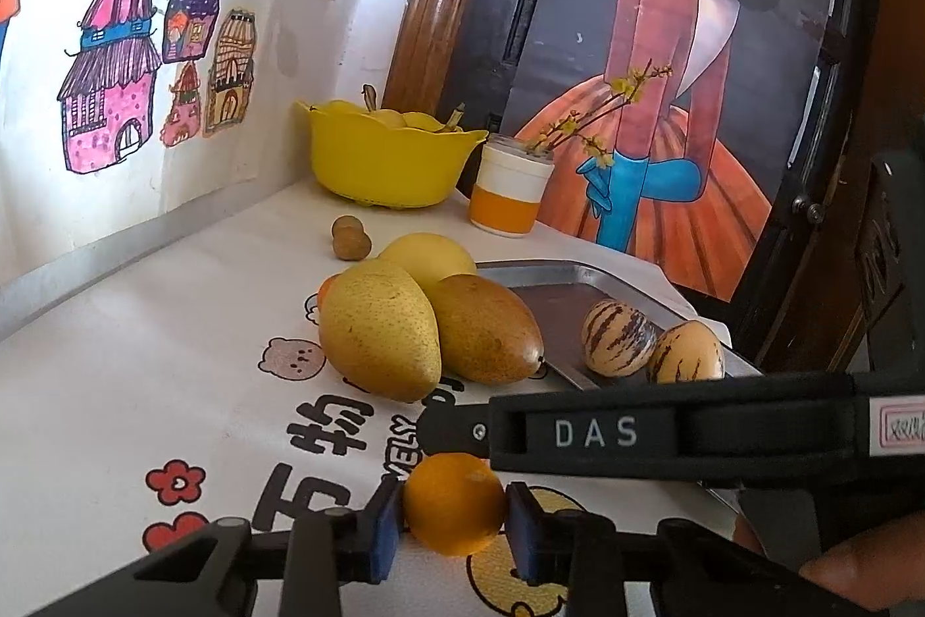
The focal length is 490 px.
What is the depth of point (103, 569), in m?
0.11
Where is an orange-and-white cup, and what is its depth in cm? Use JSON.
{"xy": [513, 178], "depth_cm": 48.7}
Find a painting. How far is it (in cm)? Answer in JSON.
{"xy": [107, 89], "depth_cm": 17.2}
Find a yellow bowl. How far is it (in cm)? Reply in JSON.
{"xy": [367, 160], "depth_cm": 44.1}
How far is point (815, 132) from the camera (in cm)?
72.3
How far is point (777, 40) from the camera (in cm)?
63.2
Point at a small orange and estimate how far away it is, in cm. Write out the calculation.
Position in the image: (454, 502)
Edges: (454, 453), (454, 556)
Apparent size = 556 − 453 = 103 px
Actual size ≈ 2.9 cm
Depth = focal length × actual size / apparent size = 490 × 2.9 / 103 = 13.8 cm
